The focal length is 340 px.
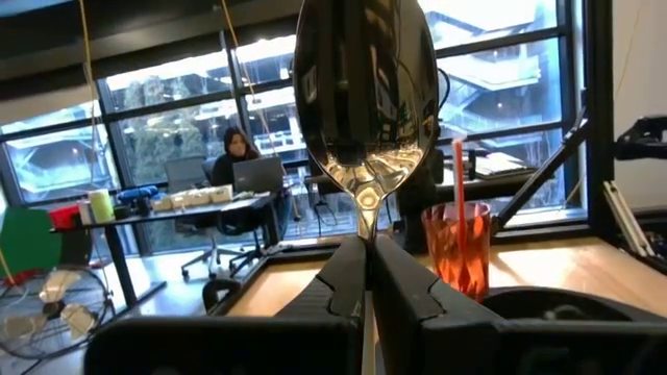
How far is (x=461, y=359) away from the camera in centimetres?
4.5

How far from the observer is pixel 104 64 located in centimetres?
358.0

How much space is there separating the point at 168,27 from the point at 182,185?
1563 millimetres

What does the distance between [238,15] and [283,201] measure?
1961mm

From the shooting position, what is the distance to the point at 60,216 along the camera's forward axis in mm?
2502

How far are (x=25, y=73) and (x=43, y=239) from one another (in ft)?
7.02

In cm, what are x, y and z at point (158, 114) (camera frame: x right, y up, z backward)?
(-190.6, 82.4, -359.3)

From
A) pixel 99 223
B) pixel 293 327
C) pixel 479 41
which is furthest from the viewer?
pixel 479 41

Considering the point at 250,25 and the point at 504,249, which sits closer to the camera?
the point at 504,249

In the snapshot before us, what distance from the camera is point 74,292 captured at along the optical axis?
2.35 meters

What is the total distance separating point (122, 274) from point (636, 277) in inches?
125.69

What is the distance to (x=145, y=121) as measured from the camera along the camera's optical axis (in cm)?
362.6

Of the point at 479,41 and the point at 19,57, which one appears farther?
the point at 19,57

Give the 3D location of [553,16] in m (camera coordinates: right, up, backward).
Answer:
(1.866, 1.503, -2.867)

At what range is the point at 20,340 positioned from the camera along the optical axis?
7.051ft

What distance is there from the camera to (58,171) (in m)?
3.83

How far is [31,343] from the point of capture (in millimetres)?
2178

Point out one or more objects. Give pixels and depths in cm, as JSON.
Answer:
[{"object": "spoon", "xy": [364, 94], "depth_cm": 10.5}, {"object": "laptop", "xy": [258, 175], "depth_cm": 244.0}]
